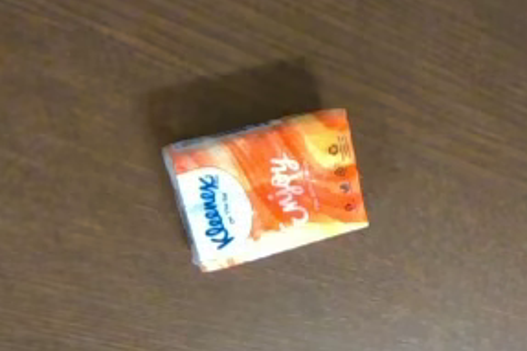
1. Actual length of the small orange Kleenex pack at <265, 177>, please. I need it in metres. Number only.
0.074
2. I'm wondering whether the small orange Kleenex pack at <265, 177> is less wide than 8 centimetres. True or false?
True
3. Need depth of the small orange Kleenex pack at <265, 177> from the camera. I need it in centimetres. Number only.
24.1
